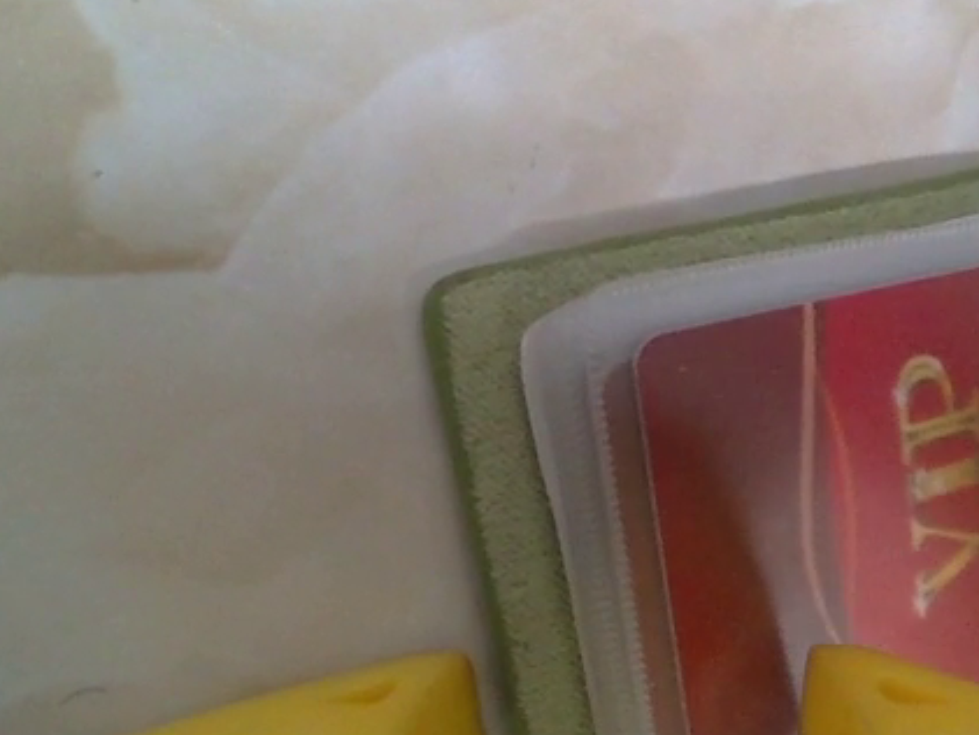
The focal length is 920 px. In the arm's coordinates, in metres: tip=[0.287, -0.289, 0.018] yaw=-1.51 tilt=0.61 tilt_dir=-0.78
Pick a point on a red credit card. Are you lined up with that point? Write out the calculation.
Red credit card: pixel (873, 464)
Spot straight below the gripper: (627, 684)
Error right in the image ≈ 0.029 m
Error up in the image ≈ 0.021 m
Image right, in the arm's axes = (cos(yaw), sin(yaw)) = (cos(-1.51), sin(-1.51)) = (0.061, -0.998)
Image up, in the arm's axes = (-sin(yaw), cos(yaw)) = (0.998, 0.061)
Move = error right × image right + error up × image up = 0.029 × (0.061, -0.998) + 0.021 × (0.998, 0.061) = (0.023, -0.028) m
New position = tip + move = (0.287, -0.289) + (0.023, -0.028) = (0.310, -0.317) m
Distance to move = √(0.023² + (-0.028)²) = 0.036 m
Lined up (within 0.02 m)? 0.036 ≥ 0.02, so no
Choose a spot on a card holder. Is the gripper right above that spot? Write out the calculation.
Card holder: pixel (491, 487)
Spot straight below the gripper: (627, 684)
Error right in the image ≈ -0.014 m
Error up in the image ≈ 0.021 m
Image right, in the arm's axes = (cos(yaw), sin(yaw)) = (cos(-1.51), sin(-1.51)) = (0.061, -0.998)
Image up, in the arm's axes = (-sin(yaw), cos(yaw)) = (0.998, 0.061)
Move = error right × image right + error up × image up = -0.014 × (0.061, -0.998) + 0.021 × (0.998, 0.061) = (0.020, 0.015) m
New position = tip + move = (0.287, -0.289) + (0.020, 0.015) = (0.307, -0.274) m
Distance to move = √(0.020² + 0.015²) = 0.025 m
Lined up (within 0.02 m)? 0.025 ≥ 0.02, so no
